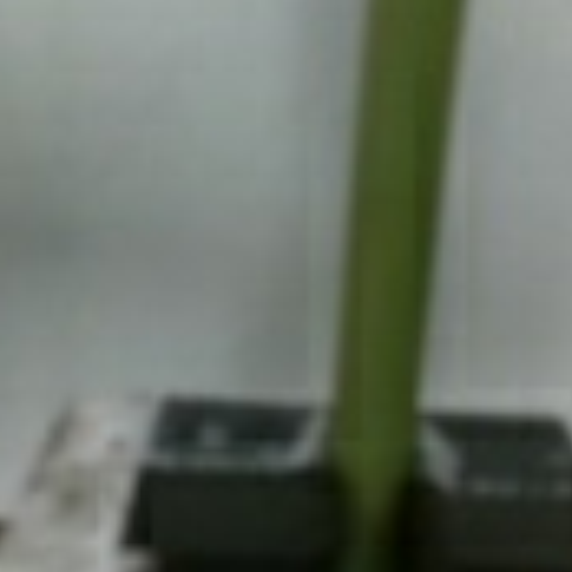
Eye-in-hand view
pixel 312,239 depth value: 0.14 metres.
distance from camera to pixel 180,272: 0.14 metres.
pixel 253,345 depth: 0.14 metres.
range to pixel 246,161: 0.13 metres.
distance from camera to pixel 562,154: 0.14 metres.
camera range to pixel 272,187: 0.14 metres.
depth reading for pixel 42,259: 0.14 metres.
